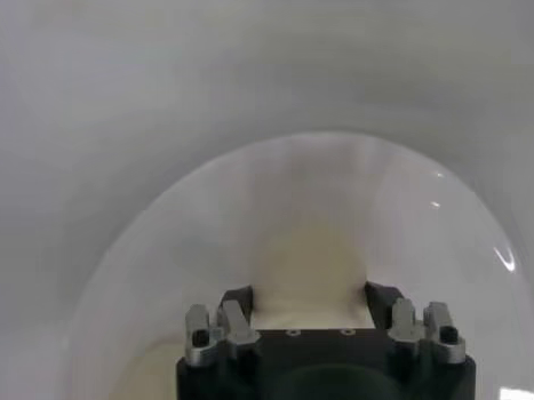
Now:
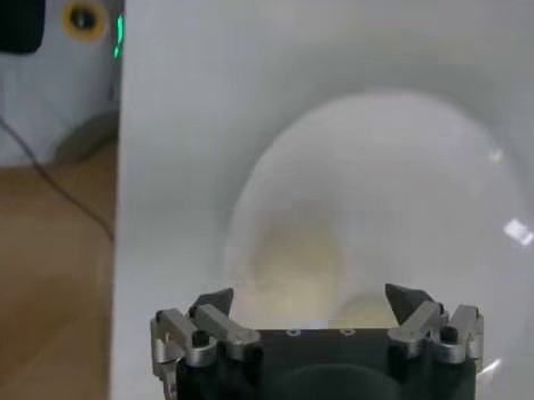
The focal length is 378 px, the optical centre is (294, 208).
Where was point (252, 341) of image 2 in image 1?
on the gripper
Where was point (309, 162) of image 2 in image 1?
[196, 242]
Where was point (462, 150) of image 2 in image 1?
[429, 208]
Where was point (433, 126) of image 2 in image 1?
[386, 177]
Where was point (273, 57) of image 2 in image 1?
[142, 83]
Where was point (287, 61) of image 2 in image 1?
[164, 87]
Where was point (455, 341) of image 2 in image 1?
on the gripper
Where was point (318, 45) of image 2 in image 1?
[212, 61]
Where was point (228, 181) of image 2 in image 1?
[75, 273]
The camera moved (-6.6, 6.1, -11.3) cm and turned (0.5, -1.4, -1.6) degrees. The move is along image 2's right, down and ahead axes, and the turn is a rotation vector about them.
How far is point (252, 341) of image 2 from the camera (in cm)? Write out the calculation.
Match in image 1: it moves with the camera, so can't triangulate
Depth ≈ 14.9 cm
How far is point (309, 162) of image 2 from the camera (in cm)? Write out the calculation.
Match in image 1: (196, 242)
Lens distortion: small
Corrected for the turn = (196, 242) rotated by (-0.5, 1.4, 1.6) degrees = (205, 243)
Shift in x = 205 − 309 = -104 px
Pixels from centre = 205 − 294 = -89 px
Depth = (focal length × move right − pixels from centre × move ahead) ÷ shift = (378 × (-6.6) − (-89) × (-11.3)) ÷ (-104) = (-2494.8 − 1005.7) ÷ (-104) = -3500.5 ÷ (-104) = 33.7 cm
